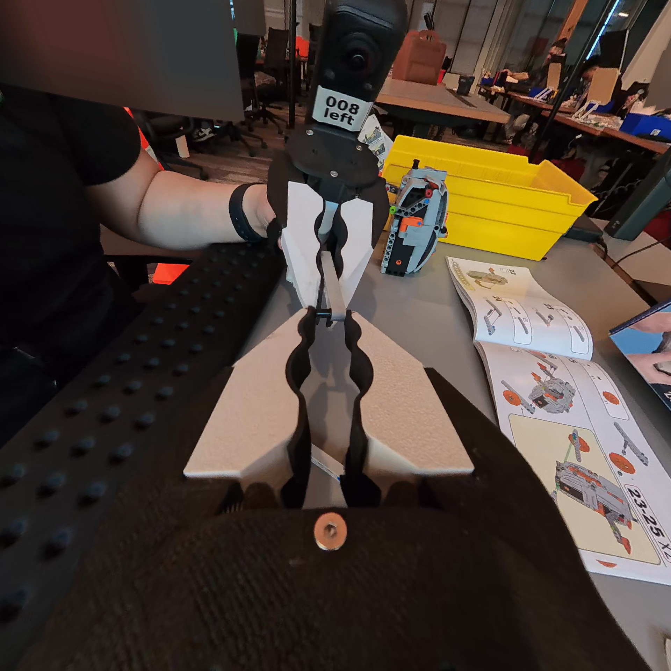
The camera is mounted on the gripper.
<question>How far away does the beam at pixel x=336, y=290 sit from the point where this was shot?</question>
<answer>I'd estimate 0.166 metres.</answer>
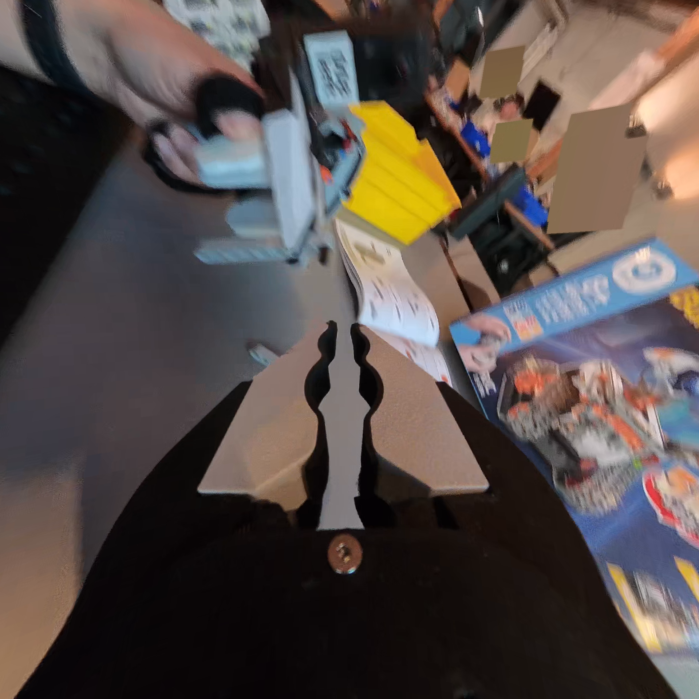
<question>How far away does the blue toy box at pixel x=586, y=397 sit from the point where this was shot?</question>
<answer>I'd estimate 0.281 metres.</answer>
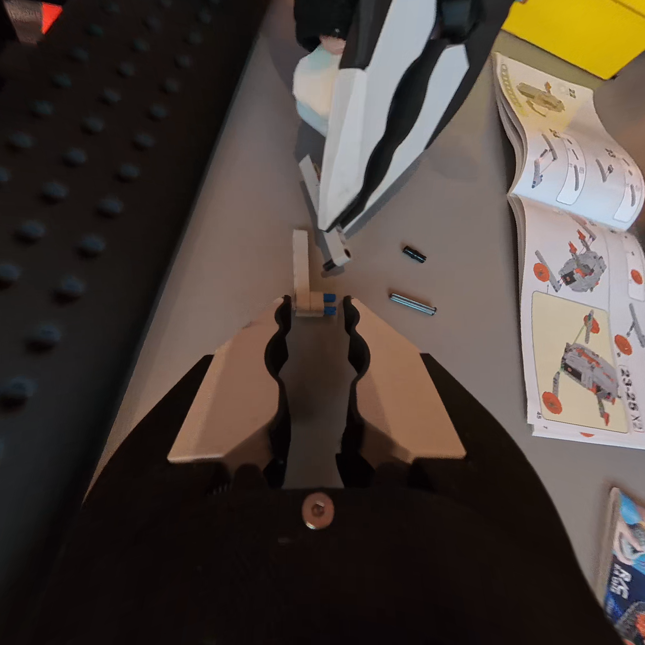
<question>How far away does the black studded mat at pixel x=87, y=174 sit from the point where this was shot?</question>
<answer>I'd estimate 0.131 metres.</answer>
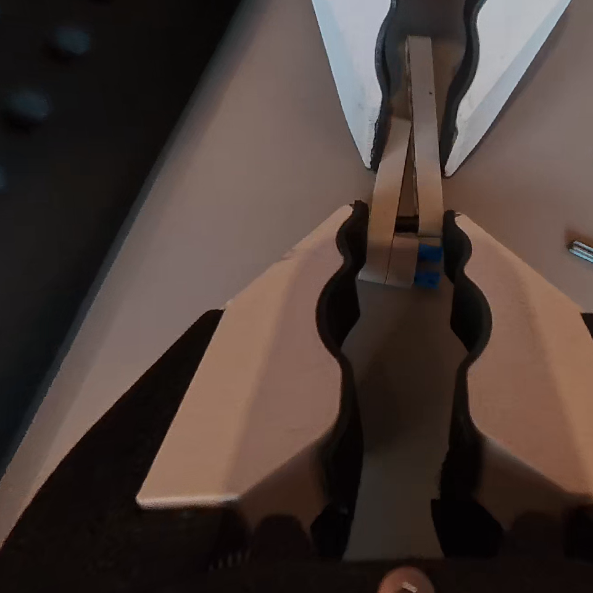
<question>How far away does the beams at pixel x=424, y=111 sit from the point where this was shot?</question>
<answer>I'd estimate 0.155 metres.</answer>
